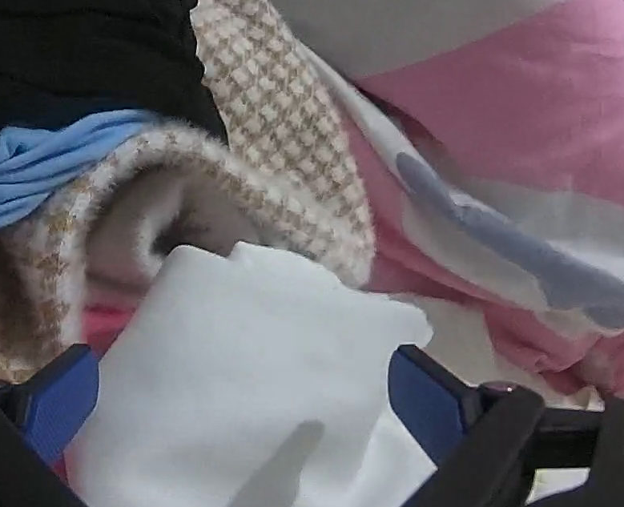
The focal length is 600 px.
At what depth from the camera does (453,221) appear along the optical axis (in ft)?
1.182

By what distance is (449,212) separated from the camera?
0.359m

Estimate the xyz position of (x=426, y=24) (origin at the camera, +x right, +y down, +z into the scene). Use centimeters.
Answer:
(7.3, -14.0, 34.6)

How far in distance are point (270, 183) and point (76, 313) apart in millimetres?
111

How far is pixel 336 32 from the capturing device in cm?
37.3

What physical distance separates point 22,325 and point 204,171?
91mm

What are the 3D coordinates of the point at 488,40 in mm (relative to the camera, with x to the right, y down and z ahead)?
(110, -127, 337)

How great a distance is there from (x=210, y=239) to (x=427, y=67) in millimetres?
184

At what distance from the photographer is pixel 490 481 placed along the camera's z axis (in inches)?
2.96

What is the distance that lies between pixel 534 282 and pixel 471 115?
0.116 metres

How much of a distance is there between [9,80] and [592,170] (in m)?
0.337

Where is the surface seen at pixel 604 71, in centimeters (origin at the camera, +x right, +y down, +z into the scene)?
(18.9, -11.1, 33.6)

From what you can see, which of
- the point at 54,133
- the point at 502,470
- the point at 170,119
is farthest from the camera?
the point at 170,119

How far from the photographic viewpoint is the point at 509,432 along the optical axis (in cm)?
8.8

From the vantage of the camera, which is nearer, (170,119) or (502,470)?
(502,470)

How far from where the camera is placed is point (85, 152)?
175 mm

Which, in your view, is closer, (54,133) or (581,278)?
(54,133)

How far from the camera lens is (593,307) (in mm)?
394

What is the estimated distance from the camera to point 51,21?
16.6 cm

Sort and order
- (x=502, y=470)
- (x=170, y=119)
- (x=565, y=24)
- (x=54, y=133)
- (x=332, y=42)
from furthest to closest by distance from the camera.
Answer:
1. (x=332, y=42)
2. (x=565, y=24)
3. (x=170, y=119)
4. (x=54, y=133)
5. (x=502, y=470)

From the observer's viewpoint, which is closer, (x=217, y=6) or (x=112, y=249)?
(x=112, y=249)

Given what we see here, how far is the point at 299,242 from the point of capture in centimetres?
27.7

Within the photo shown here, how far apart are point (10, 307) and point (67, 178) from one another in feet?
0.159
